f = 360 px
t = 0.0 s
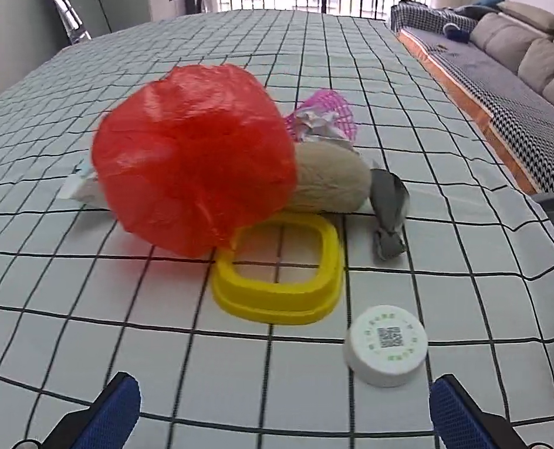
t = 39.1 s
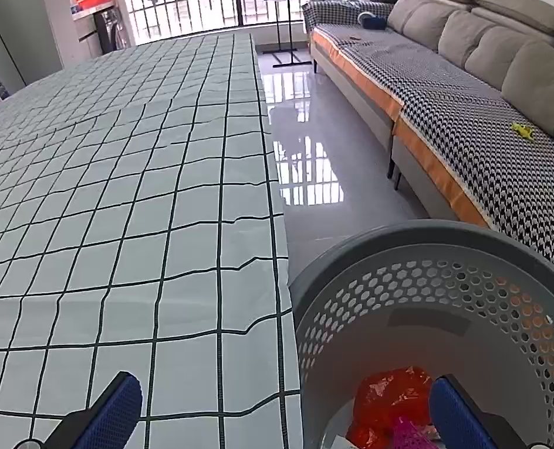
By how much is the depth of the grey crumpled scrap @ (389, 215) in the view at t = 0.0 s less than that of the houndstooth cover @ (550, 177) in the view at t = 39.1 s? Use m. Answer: 0.574 metres
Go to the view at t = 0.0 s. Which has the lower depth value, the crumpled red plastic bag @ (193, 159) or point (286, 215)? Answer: the crumpled red plastic bag @ (193, 159)
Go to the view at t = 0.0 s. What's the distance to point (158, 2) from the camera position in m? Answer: 2.009 metres
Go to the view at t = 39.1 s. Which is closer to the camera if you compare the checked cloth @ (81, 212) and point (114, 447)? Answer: point (114, 447)
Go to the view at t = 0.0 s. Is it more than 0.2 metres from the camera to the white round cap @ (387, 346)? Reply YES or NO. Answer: NO
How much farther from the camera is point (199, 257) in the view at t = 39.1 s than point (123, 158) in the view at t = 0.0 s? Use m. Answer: 0.082 metres
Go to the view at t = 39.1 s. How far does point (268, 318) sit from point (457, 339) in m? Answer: 0.246 metres
